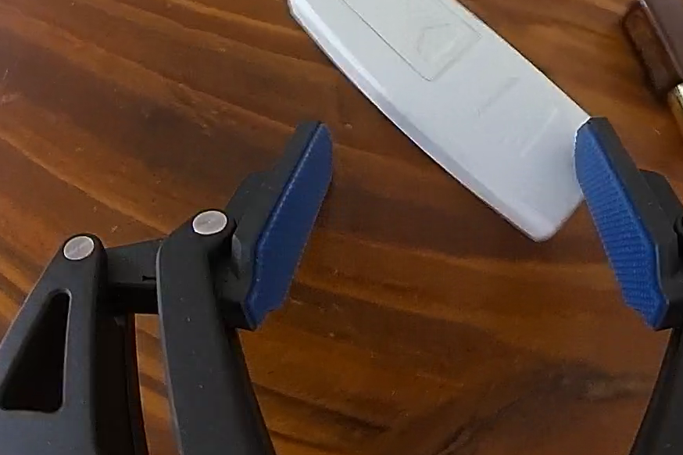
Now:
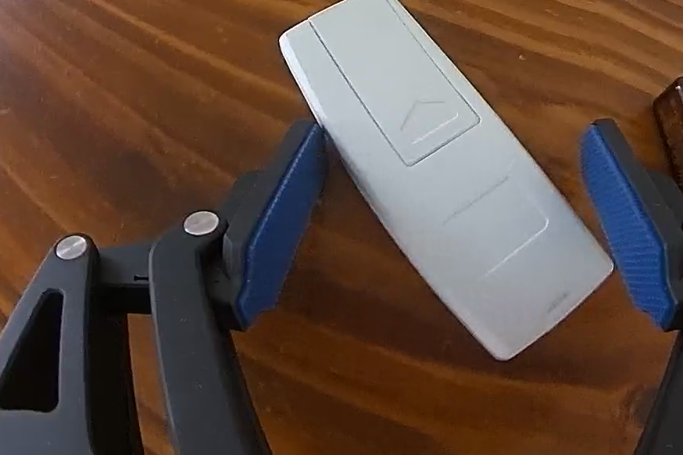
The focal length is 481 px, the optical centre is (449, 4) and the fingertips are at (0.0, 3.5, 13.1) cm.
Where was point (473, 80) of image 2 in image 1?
[468, 7]
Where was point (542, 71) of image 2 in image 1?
out of view
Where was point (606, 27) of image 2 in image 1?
out of view
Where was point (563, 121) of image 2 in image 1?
[547, 38]
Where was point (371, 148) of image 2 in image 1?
[390, 72]
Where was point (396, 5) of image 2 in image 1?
out of view
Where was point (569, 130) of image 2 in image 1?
[553, 46]
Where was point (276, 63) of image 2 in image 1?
[289, 12]
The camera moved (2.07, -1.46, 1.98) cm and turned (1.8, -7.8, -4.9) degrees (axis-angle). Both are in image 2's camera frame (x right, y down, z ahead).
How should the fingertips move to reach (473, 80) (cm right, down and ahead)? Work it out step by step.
In image 1: (468, 7)
Lens distortion: small
With the camera's turn undone = (468, 7) rotated by (-1.8, 7.8, 4.9) degrees = (533, 27)
Disparity in x = 533 - 473 = 60 px
Pixels from centre = 533 - 449 = 84 px
Depth = (focal length * move right - pixels from centre * move ahead) / disparity = (481 * 2.07 - 84 * 1.98) / 60 = (995.67 - 166.32) / 60 = 829.35 / 60 = 13.8 cm
Right of the camera = (x - centre x) * depth / focal length = (473 - 449) * 13.8 / 481 = 0.7 cm
Down from the camera = (y - centre y) * depth / focal length = (80 - 4) * 13.8 / 481 = 2.2 cm
Offset = (right, down, depth) - fingertips = (0.7, 2.2, 13.8) - (0.0, 3.5, 13.1) = (0.7, -1.3, 0.7) cm
Between the fingers? maybe
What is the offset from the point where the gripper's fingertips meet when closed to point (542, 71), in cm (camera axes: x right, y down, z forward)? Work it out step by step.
In image 1: out of view, so can't triangulate
Depth by eye ~ 14.8 cm
Right of the camera = (x - centre x) * depth / focal length = (542 - 449) * 14.8 / 481 = 2.9 cm
Down from the camera = (y - centre y) * depth / focal length = (71 - 4) * 14.8 / 481 = 2.1 cm
Offset = (right, down, depth) - fingertips = (2.9, 2.1, 14.8) - (0.0, 3.5, 13.1) = (2.9, -1.4, 1.7) cm
Between the fingers? no
